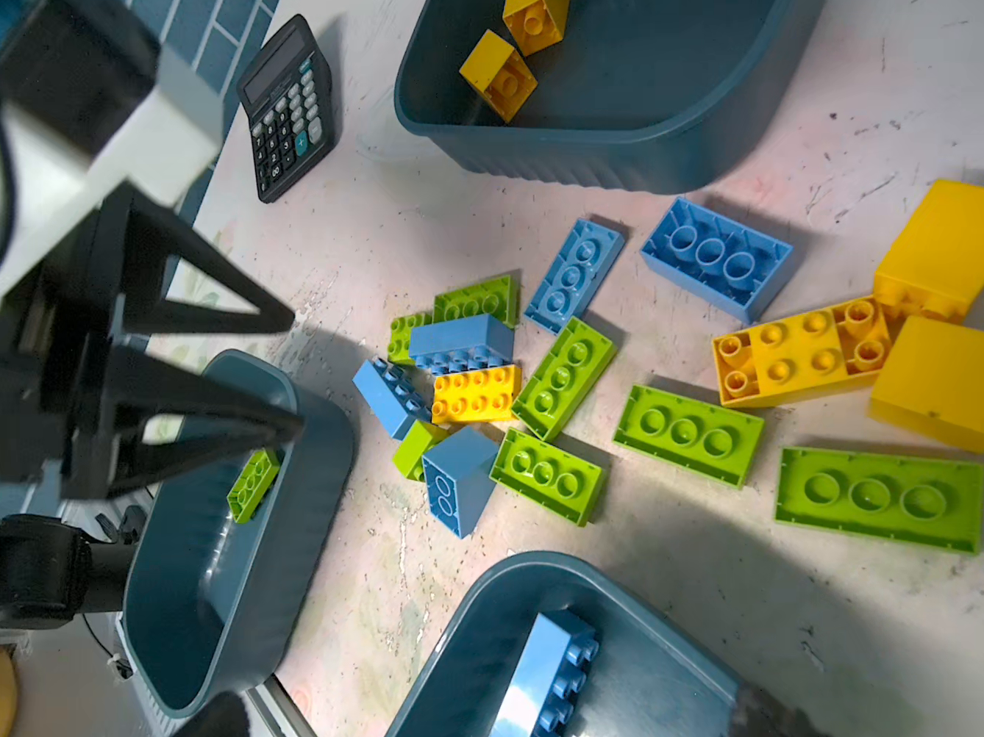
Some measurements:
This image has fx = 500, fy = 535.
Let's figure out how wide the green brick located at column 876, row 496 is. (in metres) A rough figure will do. About 0.03 m.
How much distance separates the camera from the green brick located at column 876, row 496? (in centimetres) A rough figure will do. It's 20 cm away.
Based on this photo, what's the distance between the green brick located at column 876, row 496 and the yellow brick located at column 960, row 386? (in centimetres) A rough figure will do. I get 5 cm.
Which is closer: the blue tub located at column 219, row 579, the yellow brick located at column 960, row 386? The yellow brick is closer to the camera.
